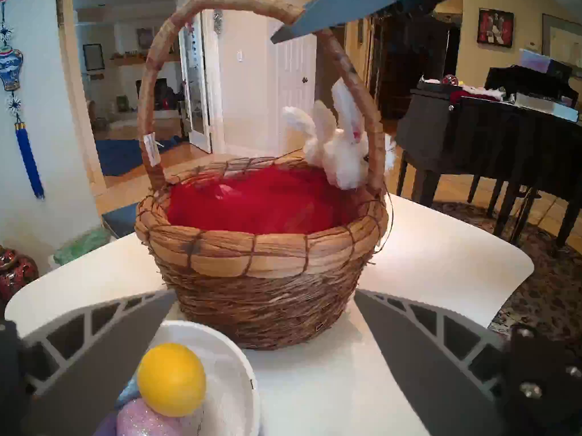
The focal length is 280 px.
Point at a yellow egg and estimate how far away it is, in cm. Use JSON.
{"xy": [172, 379], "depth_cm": 14.9}
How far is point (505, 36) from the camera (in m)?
1.951
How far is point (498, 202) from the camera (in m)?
2.200
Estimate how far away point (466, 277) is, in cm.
33.1
